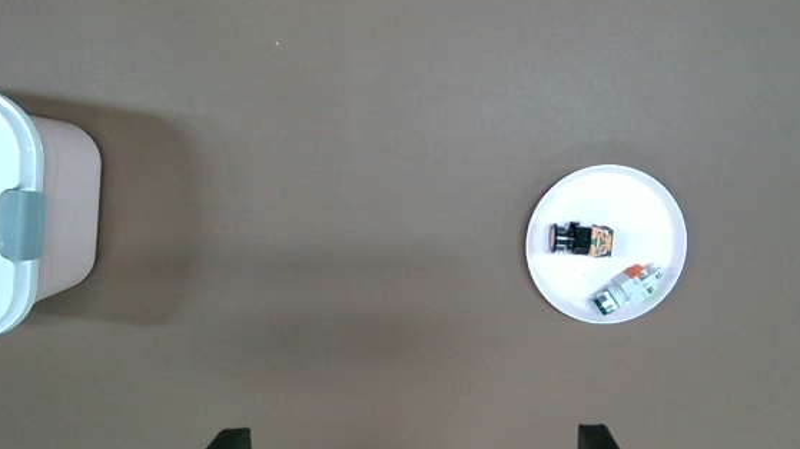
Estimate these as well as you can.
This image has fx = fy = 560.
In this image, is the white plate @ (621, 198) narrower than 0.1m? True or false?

False

